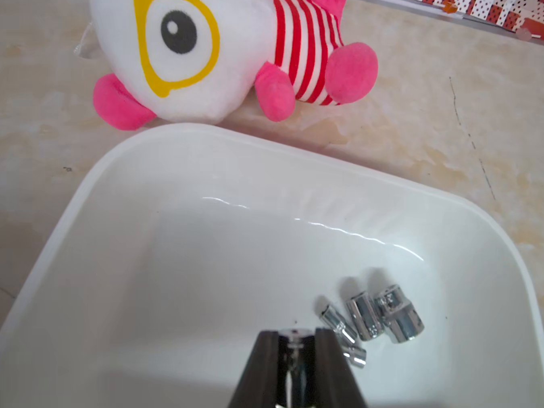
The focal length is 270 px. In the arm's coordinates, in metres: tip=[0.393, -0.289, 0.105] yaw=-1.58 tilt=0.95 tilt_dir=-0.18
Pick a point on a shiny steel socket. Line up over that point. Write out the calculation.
Shiny steel socket: at (294, 366)
Going straight down, the gripper lands at: (294, 344)
Gap right in the picture ≈ -0.004 m
Gap up in the picture ≈ -0.005 m
Picture right, in the arm's axes = (cos(yaw), sin(yaw)) = (cos(-1.58), sin(-1.58)) = (-0.009, -1.000)
Picture up, in the arm's axes = (-sin(yaw), cos(yaw)) = (1.000, -0.009)
Move = gap right * picture right + gap up * picture up = -0.004 * (-0.009, -1.000) + (-0.005) * (1.000, -0.009) = (-0.005, 0.004) m
New position = tip + move = (0.393, -0.289) + (-0.005, 0.004) = (0.388, -0.285) m
Length of the move = sqrt((-0.005)^2 + 0.004^2) = 0.006 m
Already lined up (within 0.02 m)? 0.006 < 0.02, so yes
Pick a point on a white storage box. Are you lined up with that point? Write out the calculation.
White storage box: at (196, 131)
Going straight down, the gripper lands at: (294, 344)
Gap right in the picture ≈ -0.050 m
Gap up in the picture ≈ 0.097 m
Picture right, in the arm's axes = (cos(yaw), sin(yaw)) = (cos(-1.58), sin(-1.58)) = (-0.009, -1.000)
Picture up, in the arm's axes = (-sin(yaw), cos(yaw)) = (1.000, -0.009)
Move = gap right * picture right + gap up * picture up = -0.050 * (-0.009, -1.000) + 0.097 * (1.000, -0.009) = (0.097, 0.049) m
New position = tip + move = (0.393, -0.289) + (0.097, 0.049) = (0.490, -0.240) m
Length of the move = sqrt(0.097^2 + 0.049^2) = 0.109 m
Lined up (within 0.02 m)? 0.109 >= 0.02, so no
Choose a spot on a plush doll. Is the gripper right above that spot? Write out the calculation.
Plush doll: at (221, 35)
Going straight down, the gripper lands at: (294, 344)
Gap right in the picture ≈ -0.044 m
Gap up in the picture ≈ 0.162 m
Picture right, in the arm's axes = (cos(yaw), sin(yaw)) = (cos(-1.58), sin(-1.58)) = (-0.009, -1.000)
Picture up, in the arm's axes = (-sin(yaw), cos(yaw)) = (1.000, -0.009)
Move = gap right * picture right + gap up * picture up = -0.044 * (-0.009, -1.000) + 0.162 * (1.000, -0.009) = (0.162, 0.043) m
New position = tip + move = (0.393, -0.289) + (0.162, 0.043) = (0.555, -0.246) m
Length of the move = sqrt(0.162^2 + 0.043^2) = 0.168 m
Lined up (within 0.02 m)? 0.168 >= 0.02, so no
